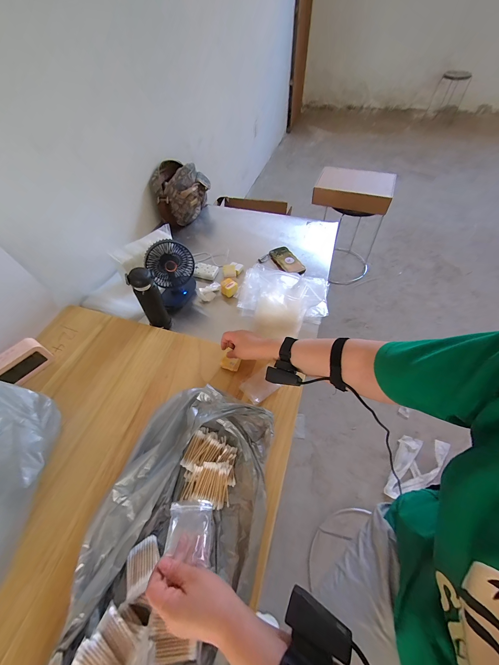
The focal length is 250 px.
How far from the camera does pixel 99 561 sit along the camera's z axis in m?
0.432

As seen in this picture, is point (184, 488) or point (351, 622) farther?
point (184, 488)

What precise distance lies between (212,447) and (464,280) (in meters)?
1.859

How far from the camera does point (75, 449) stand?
0.579 metres

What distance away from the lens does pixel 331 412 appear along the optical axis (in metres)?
1.122

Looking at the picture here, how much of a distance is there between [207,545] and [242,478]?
0.496 feet

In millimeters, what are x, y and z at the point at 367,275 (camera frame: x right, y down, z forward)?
(789, -382, 1701)

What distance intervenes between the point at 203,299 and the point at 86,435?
1.683ft

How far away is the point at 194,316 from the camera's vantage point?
99.5 centimetres

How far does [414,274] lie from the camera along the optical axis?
5.506 ft

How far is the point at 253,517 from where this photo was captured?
1.569ft

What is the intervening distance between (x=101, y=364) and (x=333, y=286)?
4.344ft

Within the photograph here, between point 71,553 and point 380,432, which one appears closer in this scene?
point 71,553

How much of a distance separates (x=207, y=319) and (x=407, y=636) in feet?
2.933

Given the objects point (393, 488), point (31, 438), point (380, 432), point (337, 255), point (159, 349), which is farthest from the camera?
point (337, 255)

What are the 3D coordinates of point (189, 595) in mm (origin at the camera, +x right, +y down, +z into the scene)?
(-73, 320, 310)

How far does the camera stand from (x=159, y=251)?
0.811 m

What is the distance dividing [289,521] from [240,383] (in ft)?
1.923

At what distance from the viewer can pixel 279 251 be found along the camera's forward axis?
3.411 ft

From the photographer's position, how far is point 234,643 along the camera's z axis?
28.2 centimetres

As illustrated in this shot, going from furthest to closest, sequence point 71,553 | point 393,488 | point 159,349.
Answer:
point 393,488
point 159,349
point 71,553

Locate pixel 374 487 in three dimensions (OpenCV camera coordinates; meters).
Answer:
(0.466, 0.576, 0.948)

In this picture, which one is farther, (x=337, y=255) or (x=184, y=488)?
(x=337, y=255)
